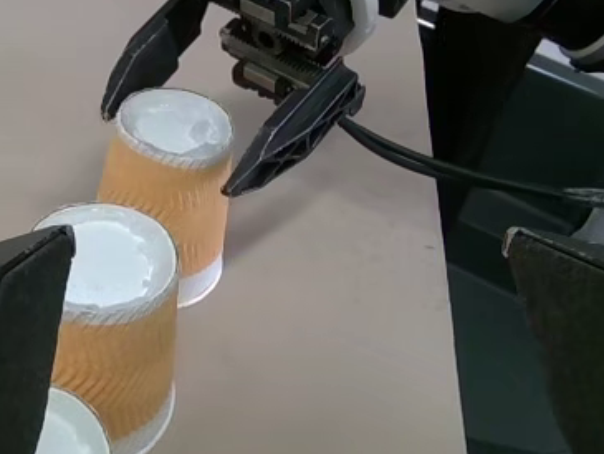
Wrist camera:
How far into the scene is pixel [184, 95], counting from the camera in mm? Reply in plain English.
Answer:
Around 281 millimetres.
closer to camera: pixel [356, 236] or pixel [98, 413]? Reply in plain English.
Answer:
Looks like pixel [98, 413].
From the camera, how far is pixel [17, 277] in mm? Reply in plain English.
Answer:
I'd say 76 millimetres.
what is distance of pixel [201, 277] to the camera
Measure in mm. Reply in plain English.
Answer:
It's 307 millimetres away.
Say the depth of pixel [522, 7]. Measure in mm. Reply in plain English.
Answer:
That's 347 millimetres.
Pixel [176, 125] is how far from the camera in mm? Reply in plain English.
Answer:
It's about 267 millimetres away.
How far do you reckon pixel [184, 95] is from pixel [201, 277] in mm? Reply in plain English.
Answer:
Around 85 millimetres, point to point.
